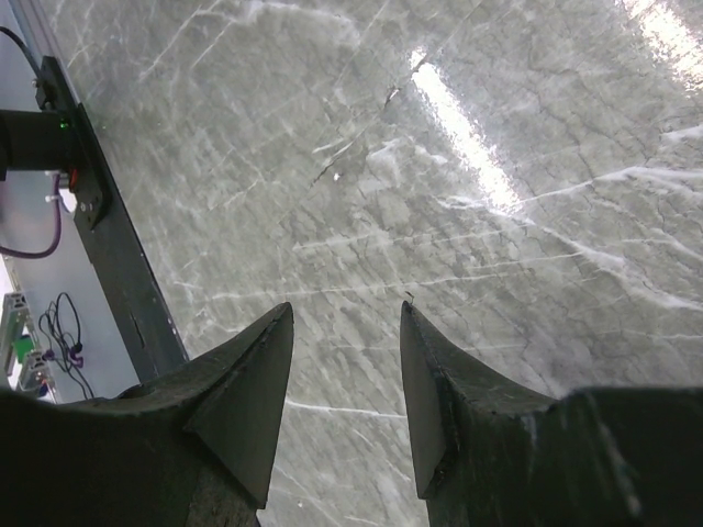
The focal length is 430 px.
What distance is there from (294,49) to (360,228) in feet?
0.364

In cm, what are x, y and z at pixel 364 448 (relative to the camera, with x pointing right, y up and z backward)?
(0.2, -11.6, -26.6)

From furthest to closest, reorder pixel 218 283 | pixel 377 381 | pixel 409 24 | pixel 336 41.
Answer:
1. pixel 218 283
2. pixel 377 381
3. pixel 336 41
4. pixel 409 24

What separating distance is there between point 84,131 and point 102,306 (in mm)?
203

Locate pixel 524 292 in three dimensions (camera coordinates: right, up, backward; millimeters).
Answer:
(70, -13, -185)

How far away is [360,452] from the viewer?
0.882 feet

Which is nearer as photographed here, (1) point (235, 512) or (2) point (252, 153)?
(1) point (235, 512)

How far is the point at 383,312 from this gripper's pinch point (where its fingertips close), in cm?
9.0

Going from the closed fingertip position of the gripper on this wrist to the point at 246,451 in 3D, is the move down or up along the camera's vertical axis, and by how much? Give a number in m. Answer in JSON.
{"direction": "down", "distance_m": 0.022}

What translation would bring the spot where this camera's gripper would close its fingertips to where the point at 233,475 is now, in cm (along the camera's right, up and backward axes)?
(-1.9, -2.3, 6.7)

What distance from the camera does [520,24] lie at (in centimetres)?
16.7

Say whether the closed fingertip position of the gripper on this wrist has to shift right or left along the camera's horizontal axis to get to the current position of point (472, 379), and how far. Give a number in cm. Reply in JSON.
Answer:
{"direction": "right", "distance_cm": 2.7}

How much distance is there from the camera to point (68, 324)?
0.623 meters

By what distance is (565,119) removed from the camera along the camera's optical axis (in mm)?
163

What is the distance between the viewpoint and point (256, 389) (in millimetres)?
100

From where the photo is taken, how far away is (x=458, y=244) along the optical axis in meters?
0.201

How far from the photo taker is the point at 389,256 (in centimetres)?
22.8

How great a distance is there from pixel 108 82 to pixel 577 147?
43.2cm

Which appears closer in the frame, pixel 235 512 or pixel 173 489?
pixel 173 489

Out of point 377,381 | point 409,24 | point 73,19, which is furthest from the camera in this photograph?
point 73,19

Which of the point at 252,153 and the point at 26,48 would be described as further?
the point at 26,48

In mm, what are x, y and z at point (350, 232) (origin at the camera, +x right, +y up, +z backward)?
(-5, 16, -243)

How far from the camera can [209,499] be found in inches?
2.85

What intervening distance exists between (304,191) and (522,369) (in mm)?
156

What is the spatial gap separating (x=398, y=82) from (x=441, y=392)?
170 mm

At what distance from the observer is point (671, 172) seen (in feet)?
0.474

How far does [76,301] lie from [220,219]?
390mm
